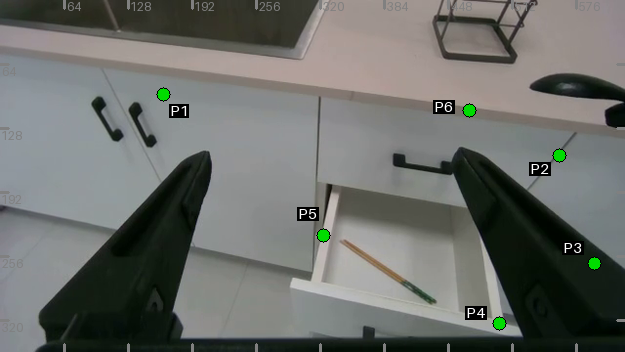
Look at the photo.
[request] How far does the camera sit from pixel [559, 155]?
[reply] Approximately 49.4 cm
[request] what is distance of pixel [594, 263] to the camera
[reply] Approximately 7.5 cm
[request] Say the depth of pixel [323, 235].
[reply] Approximately 62.4 cm
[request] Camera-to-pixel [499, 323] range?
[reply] Approximately 49.2 cm
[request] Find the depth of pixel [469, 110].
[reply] Approximately 44.7 cm
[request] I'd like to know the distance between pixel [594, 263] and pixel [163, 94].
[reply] Approximately 62.0 cm
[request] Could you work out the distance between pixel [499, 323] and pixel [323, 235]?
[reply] Approximately 31.9 cm
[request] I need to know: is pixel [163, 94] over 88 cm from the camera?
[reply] No
